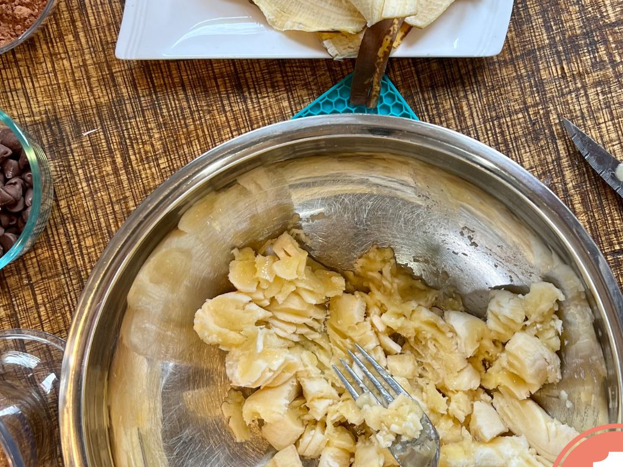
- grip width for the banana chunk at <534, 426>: 0.021 metres
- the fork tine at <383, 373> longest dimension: 0.047 metres
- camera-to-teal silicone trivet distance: 0.632 metres
